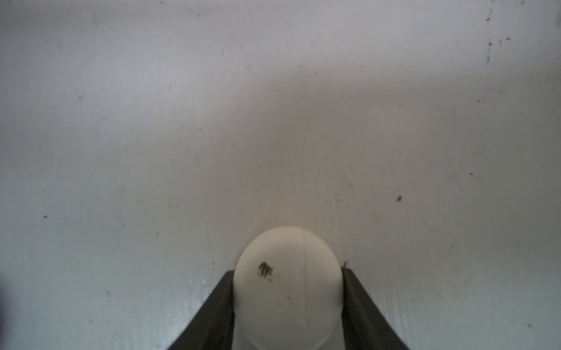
The camera is separated from the point at [475, 44] by 120 mm.
The round white charging case at pixel [287, 281] lies at a distance from the point at [475, 44] of about 167 mm.
Seen from the camera, the round white charging case at pixel [287, 281] lies at a depth of 81 mm.
In this image, the depth of the point at [269, 220] is roughly 104 mm.
The point at [314, 278] is at a depth of 81 mm.
Measured from the camera, the point at [476, 13] is 123 mm away.
The distance between the lens and the point at [459, 261] is 103 mm.
